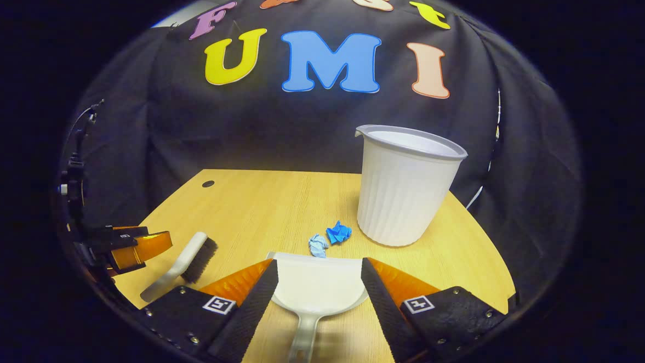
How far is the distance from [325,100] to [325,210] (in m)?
0.38

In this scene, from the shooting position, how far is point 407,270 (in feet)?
0.94

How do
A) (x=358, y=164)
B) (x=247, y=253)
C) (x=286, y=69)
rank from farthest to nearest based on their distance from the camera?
1. (x=358, y=164)
2. (x=286, y=69)
3. (x=247, y=253)

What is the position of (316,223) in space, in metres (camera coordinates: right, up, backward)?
(-0.015, -0.117, -0.416)

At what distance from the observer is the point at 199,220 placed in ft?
1.25

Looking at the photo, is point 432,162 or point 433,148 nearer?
point 432,162

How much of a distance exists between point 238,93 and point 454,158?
25.53 inches

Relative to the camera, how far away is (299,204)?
48.2cm

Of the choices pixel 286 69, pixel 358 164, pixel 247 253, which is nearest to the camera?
pixel 247 253

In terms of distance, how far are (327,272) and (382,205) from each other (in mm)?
175

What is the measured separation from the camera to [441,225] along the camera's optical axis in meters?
0.41

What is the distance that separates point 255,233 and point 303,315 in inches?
9.35

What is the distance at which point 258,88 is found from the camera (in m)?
0.49

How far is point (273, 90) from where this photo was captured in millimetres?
492

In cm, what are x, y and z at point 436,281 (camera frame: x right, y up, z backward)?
(23.9, -23.1, -25.0)

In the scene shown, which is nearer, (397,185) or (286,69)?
(397,185)

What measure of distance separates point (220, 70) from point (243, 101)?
0.19 m

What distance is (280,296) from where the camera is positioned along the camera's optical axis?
0.23m

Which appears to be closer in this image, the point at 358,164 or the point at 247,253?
the point at 247,253

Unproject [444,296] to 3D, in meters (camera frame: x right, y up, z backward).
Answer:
(0.067, -0.070, -0.058)

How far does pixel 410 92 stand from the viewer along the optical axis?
0.46 metres

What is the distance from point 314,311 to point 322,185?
0.44m

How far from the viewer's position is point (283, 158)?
2.070ft
